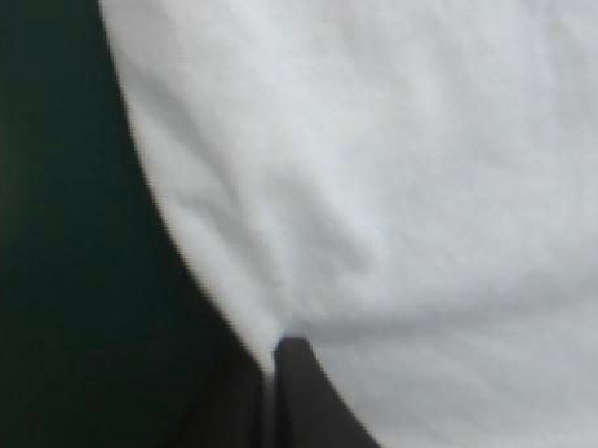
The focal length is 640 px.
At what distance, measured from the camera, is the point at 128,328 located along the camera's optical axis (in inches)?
4.32

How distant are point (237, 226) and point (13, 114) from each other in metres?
0.04

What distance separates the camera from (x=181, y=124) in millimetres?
97

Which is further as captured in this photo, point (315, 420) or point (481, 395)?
point (481, 395)

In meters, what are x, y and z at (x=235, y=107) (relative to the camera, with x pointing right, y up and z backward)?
(-0.010, 0.018, -0.098)

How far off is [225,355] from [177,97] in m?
0.05

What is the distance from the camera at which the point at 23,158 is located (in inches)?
3.80

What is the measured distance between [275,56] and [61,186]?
0.129 ft

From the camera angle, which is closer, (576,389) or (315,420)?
(315,420)

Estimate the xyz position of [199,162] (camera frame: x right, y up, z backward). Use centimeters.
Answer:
(-1.6, 1.0, -10.0)

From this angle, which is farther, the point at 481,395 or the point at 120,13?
the point at 481,395

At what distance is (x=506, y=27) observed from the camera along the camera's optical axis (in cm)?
10.4

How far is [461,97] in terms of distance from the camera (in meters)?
0.11

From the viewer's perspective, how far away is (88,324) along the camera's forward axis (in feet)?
0.36

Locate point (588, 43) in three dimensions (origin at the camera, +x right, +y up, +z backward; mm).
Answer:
(47, 29, -107)

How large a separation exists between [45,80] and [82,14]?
11 millimetres

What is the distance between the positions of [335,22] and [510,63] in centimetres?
3.0

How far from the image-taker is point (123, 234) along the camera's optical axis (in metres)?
0.10

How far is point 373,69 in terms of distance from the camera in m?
0.10

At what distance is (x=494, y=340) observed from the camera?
0.402 ft

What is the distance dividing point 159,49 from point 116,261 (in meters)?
0.04
